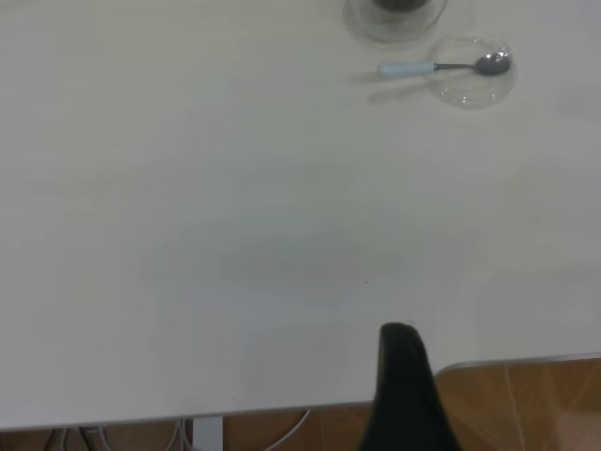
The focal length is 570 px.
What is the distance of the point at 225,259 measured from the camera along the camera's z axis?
50.1 centimetres

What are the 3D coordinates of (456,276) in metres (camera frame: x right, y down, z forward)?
(0.128, 0.038, 0.493)

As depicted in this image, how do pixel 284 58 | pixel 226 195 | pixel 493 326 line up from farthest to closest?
pixel 284 58
pixel 226 195
pixel 493 326

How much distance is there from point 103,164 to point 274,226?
0.569 ft

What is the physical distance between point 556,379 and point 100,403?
3.672ft

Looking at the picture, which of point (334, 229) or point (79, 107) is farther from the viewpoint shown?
point (79, 107)

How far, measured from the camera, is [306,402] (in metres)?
0.453

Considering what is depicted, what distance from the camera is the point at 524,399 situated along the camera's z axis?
127.1cm

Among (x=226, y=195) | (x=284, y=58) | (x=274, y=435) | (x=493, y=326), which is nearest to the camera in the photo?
(x=493, y=326)

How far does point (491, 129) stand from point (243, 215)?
25.2 centimetres

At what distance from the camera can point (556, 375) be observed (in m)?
1.294

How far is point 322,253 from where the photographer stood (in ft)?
1.650

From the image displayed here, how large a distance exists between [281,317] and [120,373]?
5.30 inches

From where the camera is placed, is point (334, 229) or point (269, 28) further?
point (269, 28)

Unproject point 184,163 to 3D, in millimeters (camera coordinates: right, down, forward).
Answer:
(-115, -65, 542)

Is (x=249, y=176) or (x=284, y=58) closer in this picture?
(x=249, y=176)

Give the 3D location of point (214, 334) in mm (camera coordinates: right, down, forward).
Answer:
(-76, 84, 473)

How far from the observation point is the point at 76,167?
541 millimetres

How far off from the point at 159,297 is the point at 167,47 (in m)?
0.273

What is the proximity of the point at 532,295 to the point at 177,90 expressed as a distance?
15.17 inches

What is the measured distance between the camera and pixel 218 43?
604 millimetres

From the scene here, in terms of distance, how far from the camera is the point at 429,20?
0.600 metres

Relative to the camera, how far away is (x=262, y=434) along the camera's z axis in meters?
1.238
